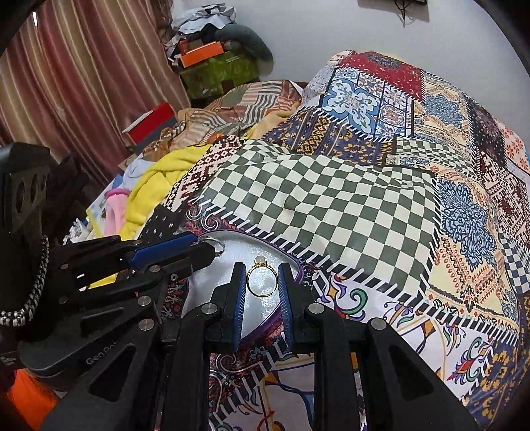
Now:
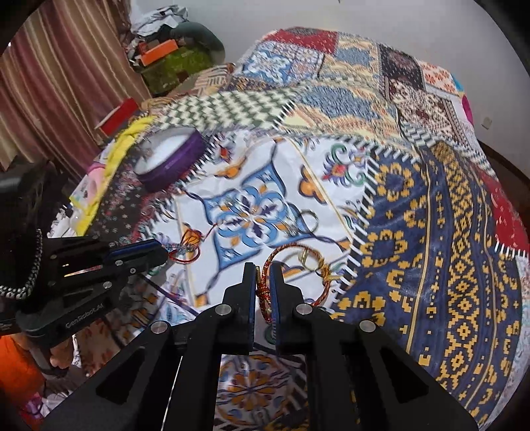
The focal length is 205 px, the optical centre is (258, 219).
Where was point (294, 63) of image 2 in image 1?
[382, 106]
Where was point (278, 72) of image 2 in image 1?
[365, 117]
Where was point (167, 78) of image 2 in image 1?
[208, 84]
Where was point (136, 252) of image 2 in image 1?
moved
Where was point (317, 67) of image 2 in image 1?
[408, 118]
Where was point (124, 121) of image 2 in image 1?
[156, 130]
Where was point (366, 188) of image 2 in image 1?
[473, 383]
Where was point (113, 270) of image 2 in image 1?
moved
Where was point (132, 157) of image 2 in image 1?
hidden
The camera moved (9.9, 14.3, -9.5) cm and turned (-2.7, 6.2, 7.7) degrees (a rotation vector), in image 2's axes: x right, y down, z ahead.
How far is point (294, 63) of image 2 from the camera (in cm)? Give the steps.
Same point in image 1: (382, 106)
Lens distortion: too large to triangulate
Depth ≈ 45.2 cm
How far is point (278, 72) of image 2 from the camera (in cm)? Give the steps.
Same point in image 1: (365, 117)
Lens distortion: too large to triangulate
Depth ≈ 44.6 cm
